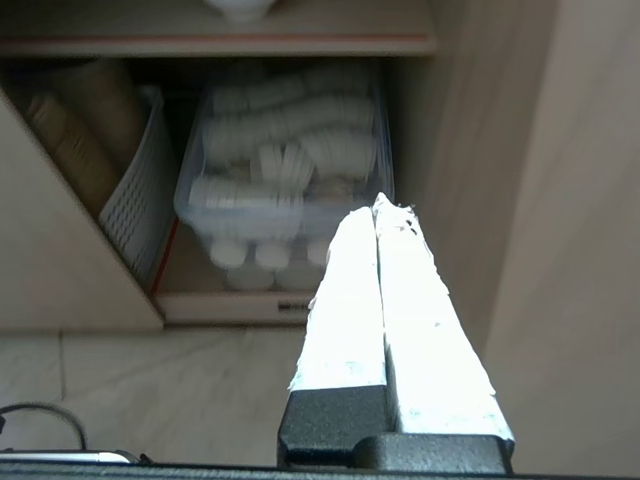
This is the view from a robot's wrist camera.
[INFO] more distant of the white slatted basket at pixel x=139, y=199 / pixel x=459, y=234: the white slatted basket at pixel x=139, y=199
[INFO] pixel x=591, y=49 depth: 191mm
[INFO] range to pixel x=486, y=136: 316mm
